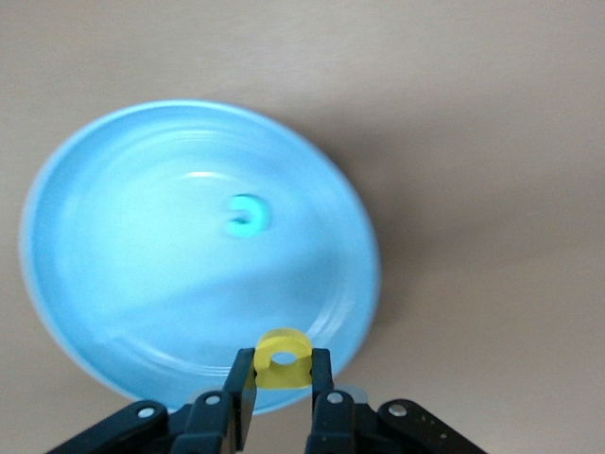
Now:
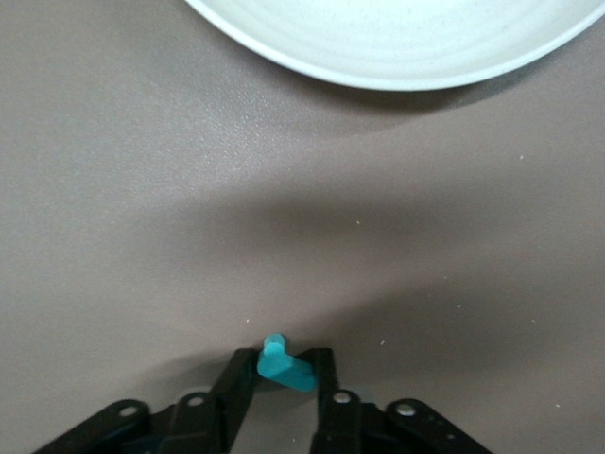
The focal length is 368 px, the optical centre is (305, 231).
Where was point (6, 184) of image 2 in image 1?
[592, 86]
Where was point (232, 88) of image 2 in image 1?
out of view
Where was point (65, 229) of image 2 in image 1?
out of view
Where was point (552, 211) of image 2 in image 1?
out of view
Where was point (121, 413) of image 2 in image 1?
on the gripper
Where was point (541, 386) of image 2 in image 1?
out of view
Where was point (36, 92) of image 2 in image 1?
out of view
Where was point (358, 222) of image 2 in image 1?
out of view
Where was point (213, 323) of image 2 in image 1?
out of view
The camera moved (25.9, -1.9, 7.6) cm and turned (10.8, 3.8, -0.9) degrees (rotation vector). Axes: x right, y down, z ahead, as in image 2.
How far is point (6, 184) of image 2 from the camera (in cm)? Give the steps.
Match in image 1: (592, 86)
Lens distortion: small
Without the rotation = (592, 86) rotated by (-10.8, -3.8, 0.9) degrees = (543, 170)
Shift in x = 543 - 6 = 537 px
Pixels from centre = 543 - 305 = 238 px
Depth = (focal length * move right - pixels from centre * move ahead) / shift = (368 * 25.9 - 238 * 7.6) / 537 = (9531.2 - 1808.8) / 537 = 7722.4 / 537 = 14.4 cm
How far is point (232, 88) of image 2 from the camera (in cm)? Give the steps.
Match in image 1: out of view, so can't triangulate
Estimated depth ~ 14.2 cm
